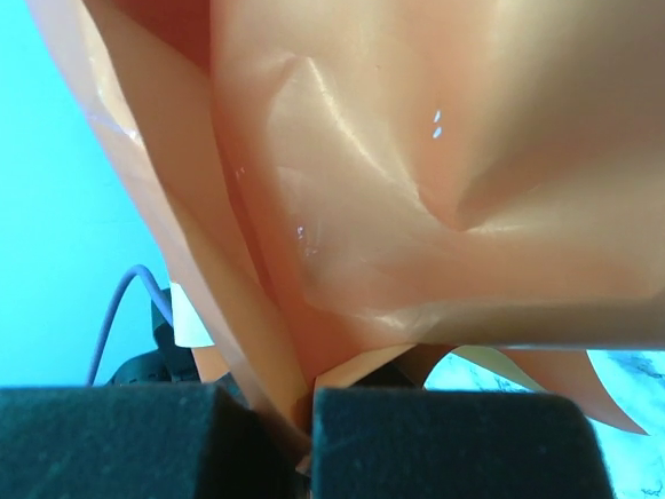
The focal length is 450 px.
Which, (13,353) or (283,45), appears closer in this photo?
(283,45)

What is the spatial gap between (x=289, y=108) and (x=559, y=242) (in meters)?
0.05

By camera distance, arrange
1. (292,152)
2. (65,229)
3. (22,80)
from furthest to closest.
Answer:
(65,229) > (22,80) > (292,152)

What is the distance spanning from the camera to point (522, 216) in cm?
7.6

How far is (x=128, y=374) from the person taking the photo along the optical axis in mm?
355

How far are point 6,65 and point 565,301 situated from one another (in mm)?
599

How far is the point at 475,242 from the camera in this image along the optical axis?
7.8 centimetres

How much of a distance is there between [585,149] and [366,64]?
0.128 feet

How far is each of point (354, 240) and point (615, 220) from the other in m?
0.04

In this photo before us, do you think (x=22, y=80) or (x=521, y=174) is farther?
(x=22, y=80)

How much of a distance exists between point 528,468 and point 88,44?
0.269ft

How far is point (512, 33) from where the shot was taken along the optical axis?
0.217 ft

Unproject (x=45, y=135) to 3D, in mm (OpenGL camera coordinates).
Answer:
(-332, 132, -521)

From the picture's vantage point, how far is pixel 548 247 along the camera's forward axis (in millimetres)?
74

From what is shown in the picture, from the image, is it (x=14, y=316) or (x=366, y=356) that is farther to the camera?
(x=14, y=316)

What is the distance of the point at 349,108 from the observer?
8.1 cm

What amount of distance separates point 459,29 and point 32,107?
57.6cm

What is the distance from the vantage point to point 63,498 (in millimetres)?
30

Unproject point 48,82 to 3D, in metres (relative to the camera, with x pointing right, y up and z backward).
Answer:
(-0.320, 0.188, -0.508)

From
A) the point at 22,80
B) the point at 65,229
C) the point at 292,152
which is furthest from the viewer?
the point at 65,229

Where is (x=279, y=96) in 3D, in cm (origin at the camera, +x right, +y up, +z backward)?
(-1.0, 2.9, -8.5)

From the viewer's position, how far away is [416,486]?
1.15 inches

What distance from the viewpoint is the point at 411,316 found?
0.280ft
